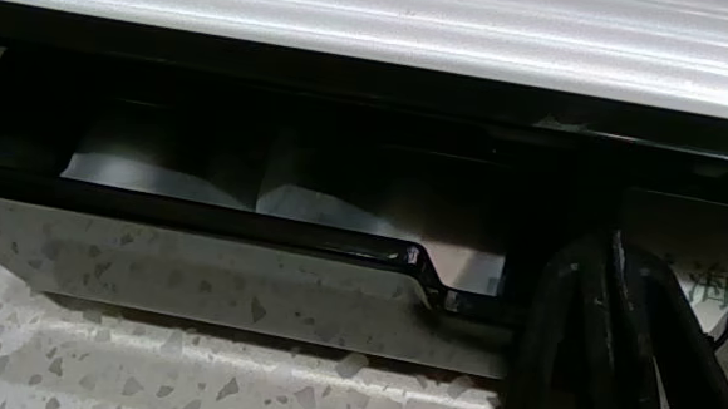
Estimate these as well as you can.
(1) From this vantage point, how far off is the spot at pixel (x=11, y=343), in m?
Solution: 0.184 m
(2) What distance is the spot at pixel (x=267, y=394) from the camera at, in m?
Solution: 0.167 m
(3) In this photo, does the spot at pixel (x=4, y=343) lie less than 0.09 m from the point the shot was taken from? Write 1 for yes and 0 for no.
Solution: 0
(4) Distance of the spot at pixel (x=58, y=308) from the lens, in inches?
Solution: 7.3 in
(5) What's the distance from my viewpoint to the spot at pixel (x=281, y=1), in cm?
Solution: 12.5 cm
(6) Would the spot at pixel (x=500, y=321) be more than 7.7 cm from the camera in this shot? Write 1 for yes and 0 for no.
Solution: 1
